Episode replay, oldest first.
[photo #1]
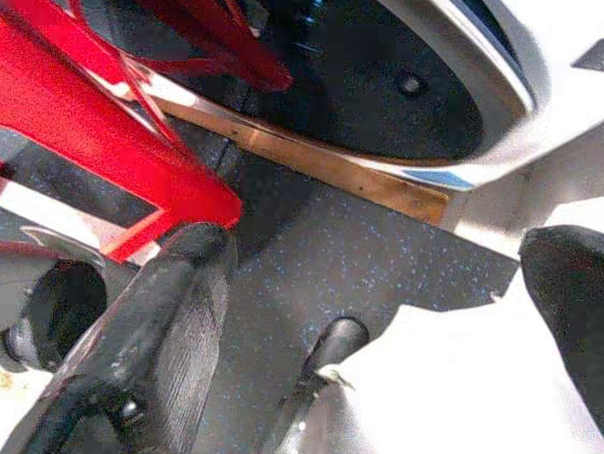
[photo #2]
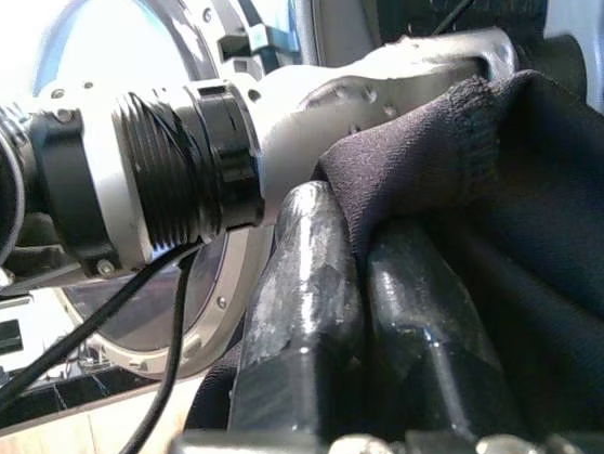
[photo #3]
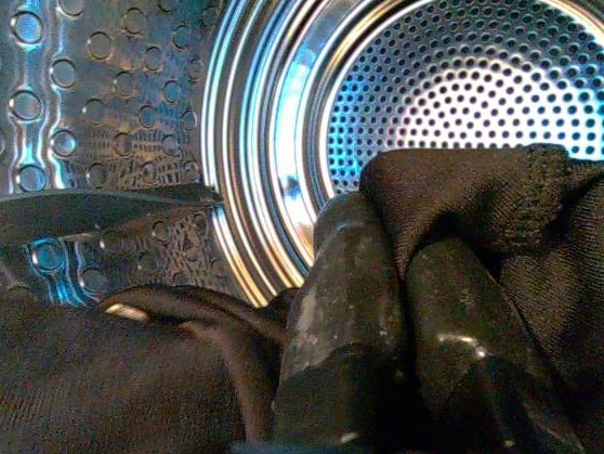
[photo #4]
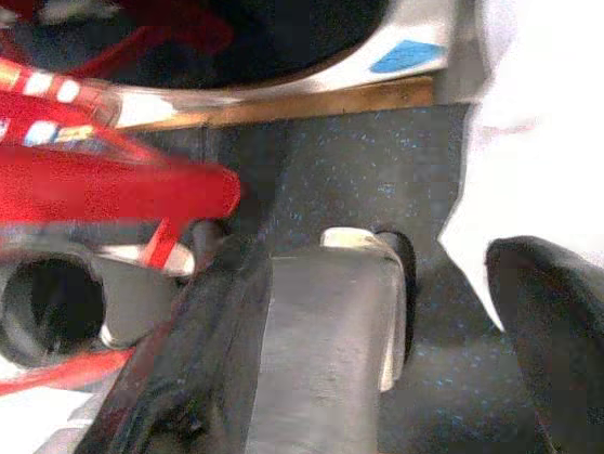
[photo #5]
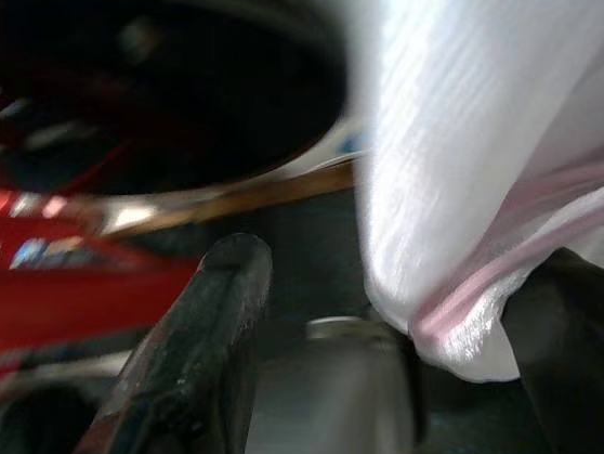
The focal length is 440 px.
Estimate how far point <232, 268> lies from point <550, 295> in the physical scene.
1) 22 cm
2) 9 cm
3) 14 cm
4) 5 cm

4

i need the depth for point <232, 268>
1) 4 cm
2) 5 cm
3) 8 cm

3

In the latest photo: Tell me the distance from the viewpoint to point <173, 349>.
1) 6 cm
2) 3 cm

1

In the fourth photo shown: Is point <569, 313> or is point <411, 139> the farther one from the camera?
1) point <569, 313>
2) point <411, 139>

2

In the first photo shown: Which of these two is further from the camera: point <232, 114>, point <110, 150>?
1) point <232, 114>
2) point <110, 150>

1

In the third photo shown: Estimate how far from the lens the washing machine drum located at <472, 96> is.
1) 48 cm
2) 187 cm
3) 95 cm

1

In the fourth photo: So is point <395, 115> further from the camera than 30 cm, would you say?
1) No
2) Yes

2

